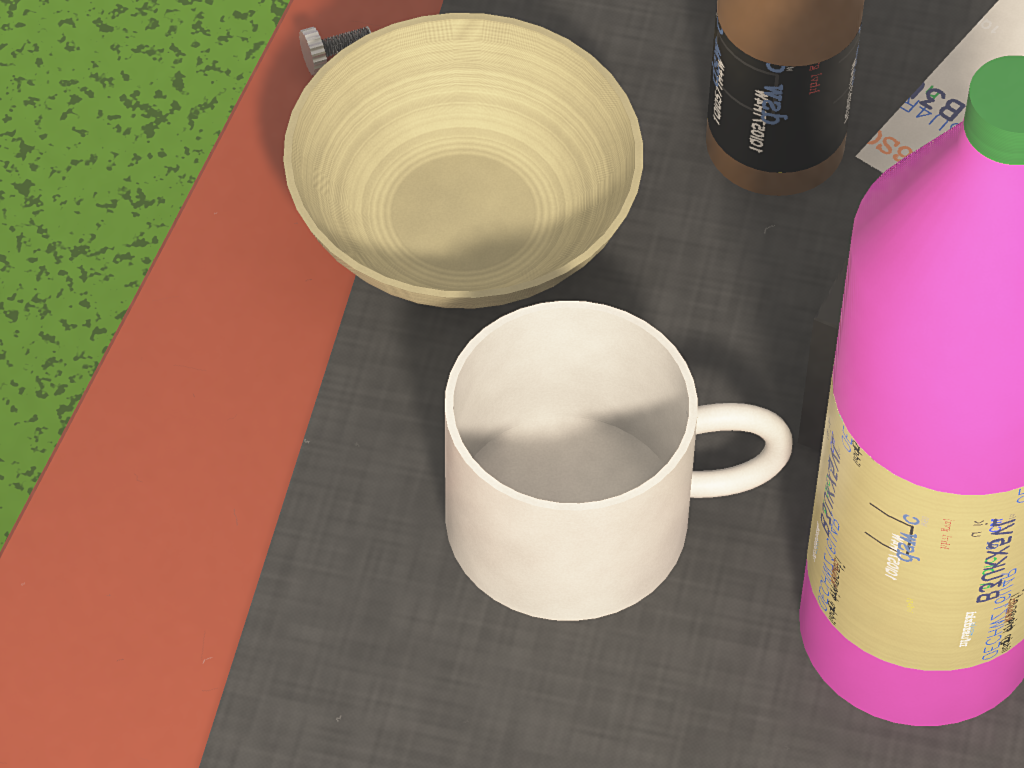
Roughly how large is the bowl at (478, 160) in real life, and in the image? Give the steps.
Actual size: about 13.8 cm
Endpoints: (283, 160), (642, 160)
Size in the image = 642 - 283 = 359 px
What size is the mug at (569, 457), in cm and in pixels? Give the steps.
Actual size: about 11.5 cm
Endpoints: (459, 563), (679, 353)
Size in the image = sqrt((679 - 459)^2 + (563 - 353)^2) = 304 px
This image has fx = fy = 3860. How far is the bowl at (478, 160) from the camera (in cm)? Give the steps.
Distance from the camera = focal length * actual size / size in the image = 3860 * 13.8 / 359 = 148.4 cm
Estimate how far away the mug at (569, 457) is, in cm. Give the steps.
Distance from the camera = focal length * actual size / size in the image = 3860 * 11.5 / 304 = 146.0 cm
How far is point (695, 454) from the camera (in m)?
1.465
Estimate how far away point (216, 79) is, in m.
2.772
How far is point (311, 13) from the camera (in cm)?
158.7
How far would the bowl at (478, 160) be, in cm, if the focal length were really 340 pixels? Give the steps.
Distance from the camera = focal length * actual size / size in the image = 340 * 13.8 / 359 = 13.1 cm
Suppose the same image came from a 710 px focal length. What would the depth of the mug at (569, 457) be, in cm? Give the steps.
Distance from the camera = focal length * actual size / size in the image = 710 * 11.5 / 304 = 26.9 cm
